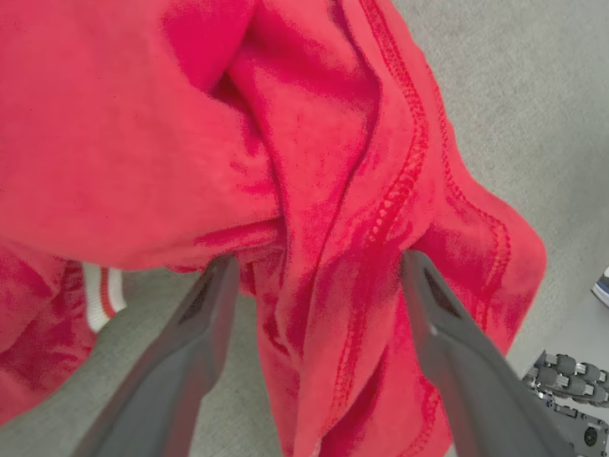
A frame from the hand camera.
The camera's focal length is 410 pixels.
Question: Please tell me the depth of point (484, 98) as seen from the camera. Answer in millimetres.
Answer: 233

Question: Please tell me the depth of point (314, 218) as seen from the camera. Answer in millimetres.
Answer: 103

Question: Please tell me the depth of point (480, 62) as seen from the camera. Answer in millimetres.
Answer: 233

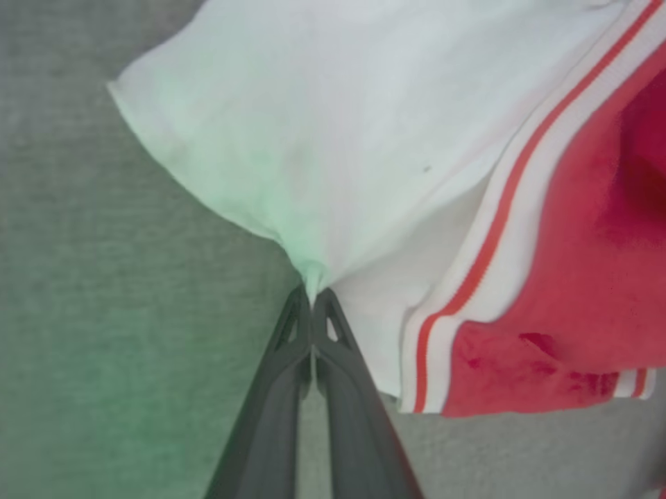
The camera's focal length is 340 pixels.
Question: Please tell me the depth of point (167, 375) as seen from the camera. Answer in millimetres.
Answer: 98

Question: Please tell me the depth of point (161, 145) as seen from the camera. Answer in millimetres.
Answer: 84

Question: Please tell me the depth of point (146, 106) as seen from the camera. Answer in millimetres.
Answer: 82

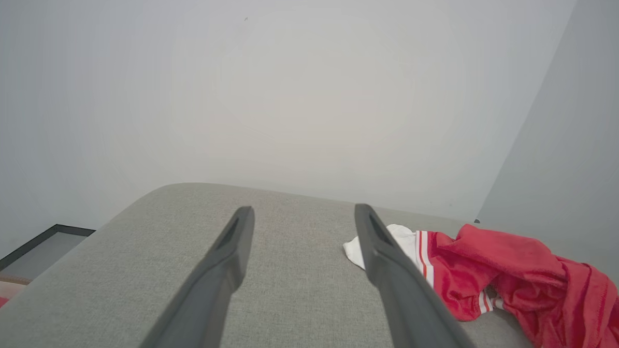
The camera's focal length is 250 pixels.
Question: Please tell me the depth of point (87, 5) as seen from the camera. Answer in millimetres.
Answer: 531

Question: Please tell me the depth of point (327, 205) as seen from the camera. Answer in millimetres.
Answer: 483

Question: Please tell me the depth of point (558, 61) as seen from the camera. Answer in millimetres.
Answer: 621

